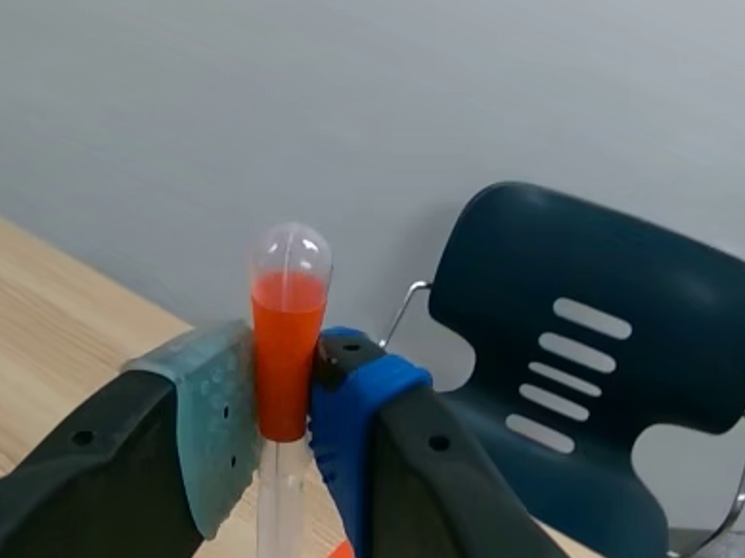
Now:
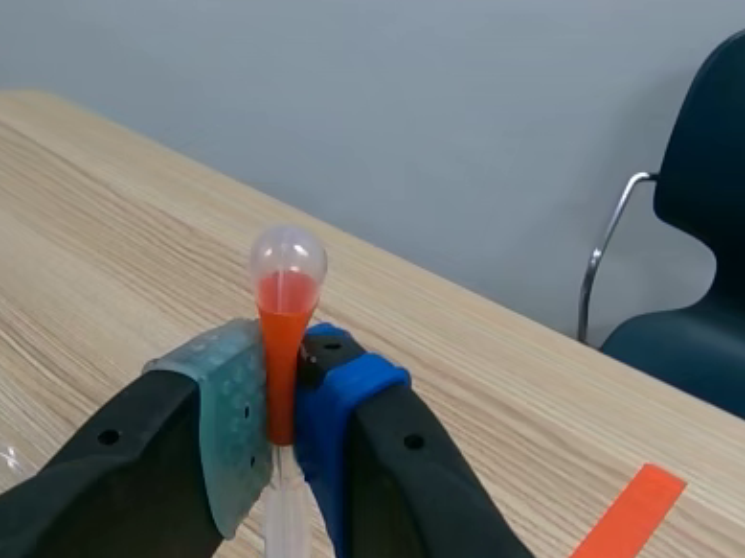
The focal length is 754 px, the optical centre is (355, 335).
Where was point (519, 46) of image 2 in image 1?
[331, 173]
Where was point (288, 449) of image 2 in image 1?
moved
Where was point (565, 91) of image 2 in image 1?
[366, 211]
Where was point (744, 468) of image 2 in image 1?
hidden
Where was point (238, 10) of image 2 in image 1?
[95, 112]
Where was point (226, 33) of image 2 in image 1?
[82, 129]
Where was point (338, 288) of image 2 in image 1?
hidden
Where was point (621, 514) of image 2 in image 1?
hidden
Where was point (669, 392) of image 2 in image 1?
hidden
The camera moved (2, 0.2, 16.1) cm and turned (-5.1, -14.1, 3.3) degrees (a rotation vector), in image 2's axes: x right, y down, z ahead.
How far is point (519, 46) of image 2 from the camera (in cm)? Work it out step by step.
Match in image 1: (331, 173)
Lens distortion: small
Without the rotation = (331, 173) rotated by (5.1, 14.1, -3.3) degrees = (509, 93)
Disparity in y = 93 - 46 = 47 px
Pixels from centre = 93 - 335 = -242 px
Depth = (focal length × move down - pixels from centre × move ahead) / disparity = (754 × 0.2 - (-242) × 16.1) / 47 = (150.8 - (-3896.2)) / 47 = 4047 / 47 = 86.1 cm
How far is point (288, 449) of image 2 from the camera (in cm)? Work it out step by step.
Match in image 1: it moved, so can't triangulate
Depth ≈ 12.5 cm
